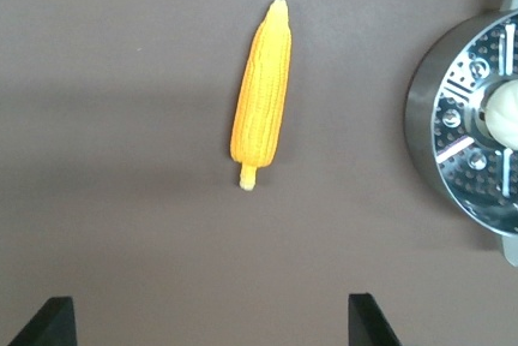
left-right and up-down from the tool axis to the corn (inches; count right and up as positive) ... 1, 3
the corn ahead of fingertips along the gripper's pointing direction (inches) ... 13
